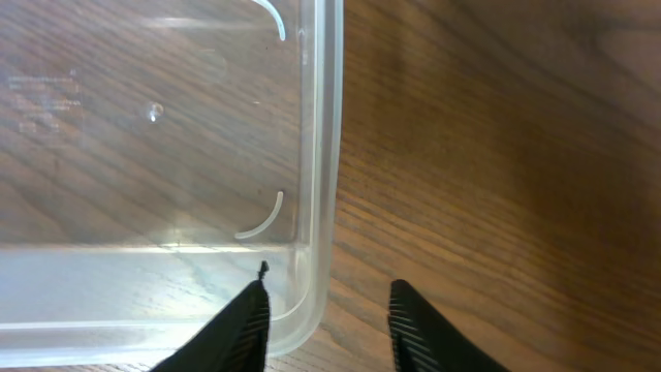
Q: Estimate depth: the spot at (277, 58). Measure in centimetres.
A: The depth is 20.1 cm.
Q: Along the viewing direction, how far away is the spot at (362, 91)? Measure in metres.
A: Estimated at 0.205 m.
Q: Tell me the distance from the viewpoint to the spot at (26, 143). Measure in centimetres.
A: The depth is 19.4 cm.
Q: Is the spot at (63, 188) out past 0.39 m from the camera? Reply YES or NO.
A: NO
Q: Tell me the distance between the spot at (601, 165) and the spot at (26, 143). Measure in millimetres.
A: 355 mm or so.
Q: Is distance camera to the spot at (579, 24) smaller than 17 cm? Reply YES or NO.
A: NO
